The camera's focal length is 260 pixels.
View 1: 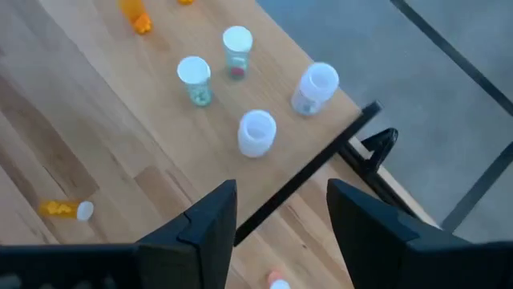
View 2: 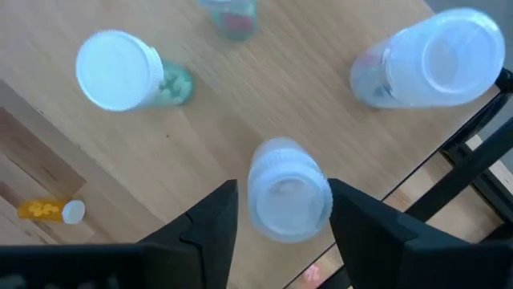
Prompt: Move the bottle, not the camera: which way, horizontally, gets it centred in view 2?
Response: left

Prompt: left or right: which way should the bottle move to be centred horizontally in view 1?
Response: right

